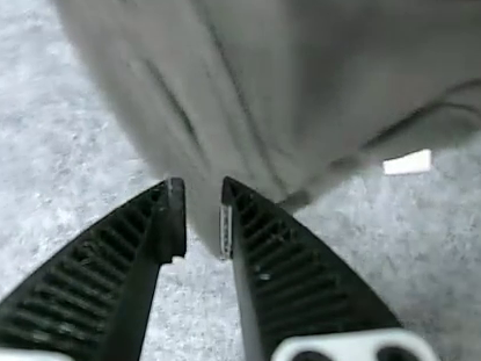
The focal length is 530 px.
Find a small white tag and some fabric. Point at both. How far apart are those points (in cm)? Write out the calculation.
Small white tag: at (418, 161), depth ≈ 16.1 cm
Fabric: at (294, 11), depth ≈ 15.2 cm
Gap across the image ≈ 5.9 cm
Depth gap = 16.1 − 15.2 = 0.9 cm
Straight-line distance = √(gap across the image² + depth gap²) = √(5.9² + 0.9²) = 6.0 cm
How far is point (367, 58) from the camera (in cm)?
15.4
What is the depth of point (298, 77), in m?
0.16
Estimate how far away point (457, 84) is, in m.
0.15
